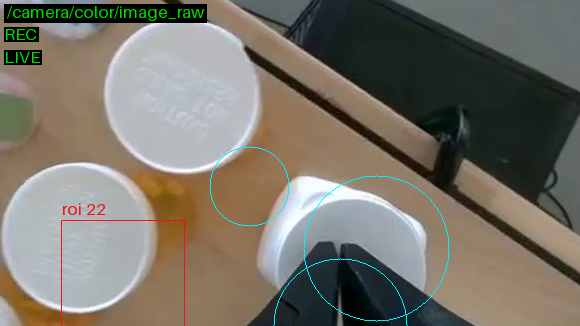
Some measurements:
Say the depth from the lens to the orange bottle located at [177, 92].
0.124 meters from the camera.
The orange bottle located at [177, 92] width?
0.044 meters wide.
